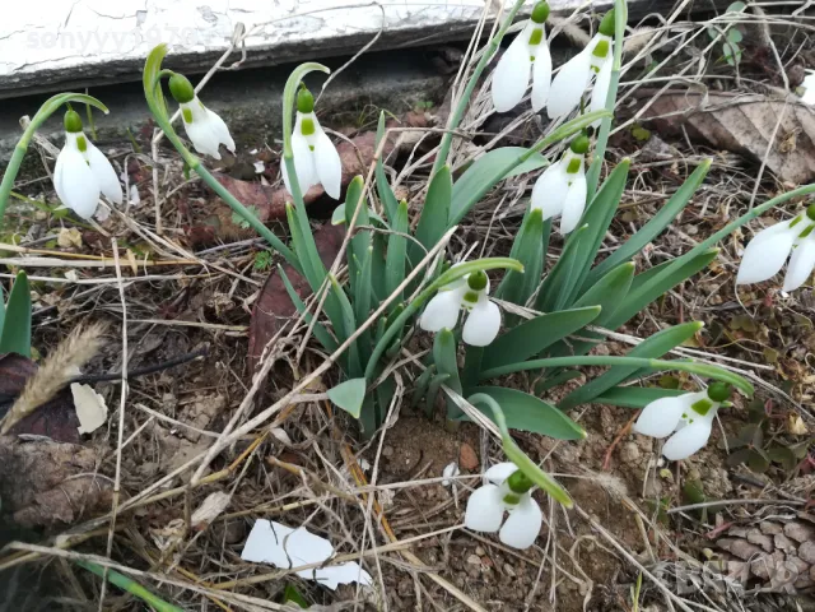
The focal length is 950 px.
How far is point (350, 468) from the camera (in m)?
0.353
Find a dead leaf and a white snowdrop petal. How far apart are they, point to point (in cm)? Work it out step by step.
Dead leaf: pixel (279, 297), depth ≈ 37.6 cm
White snowdrop petal: pixel (512, 74), depth ≈ 31.2 cm
Offset across the image ≈ 11.3 cm
Depth offset = 37.6 − 31.2 = 6.4 cm
Total distance = √(offset across the image² + depth offset²) = √(11.3² + 6.4²) = 13.0 cm
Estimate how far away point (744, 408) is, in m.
0.406
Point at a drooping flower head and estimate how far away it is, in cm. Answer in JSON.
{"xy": [312, 151], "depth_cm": 30.0}
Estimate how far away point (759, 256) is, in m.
0.300
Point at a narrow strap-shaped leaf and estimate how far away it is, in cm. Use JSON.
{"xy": [625, 371], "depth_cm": 32.4}
